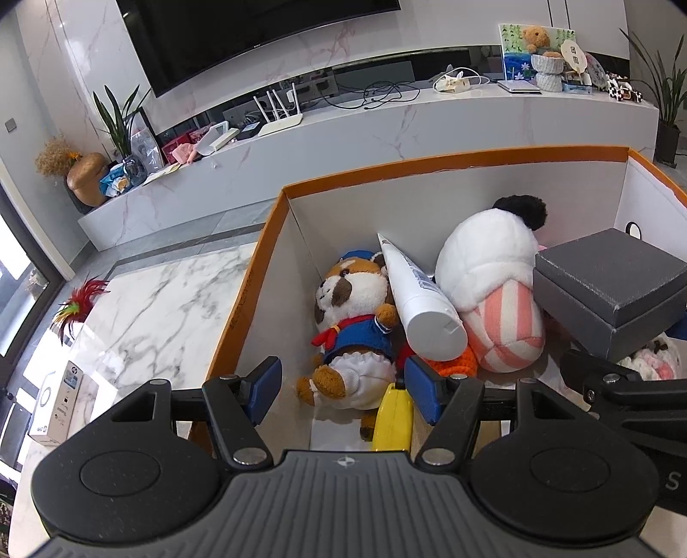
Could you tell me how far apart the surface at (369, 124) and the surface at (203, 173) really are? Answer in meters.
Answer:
About 0.79 meters
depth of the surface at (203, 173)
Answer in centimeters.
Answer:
About 134 centimeters
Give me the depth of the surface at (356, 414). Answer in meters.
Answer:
About 0.21 meters
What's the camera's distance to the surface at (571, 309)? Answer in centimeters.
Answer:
About 13 centimeters
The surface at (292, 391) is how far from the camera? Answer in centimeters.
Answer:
About 19 centimeters
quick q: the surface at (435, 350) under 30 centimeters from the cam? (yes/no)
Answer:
Yes
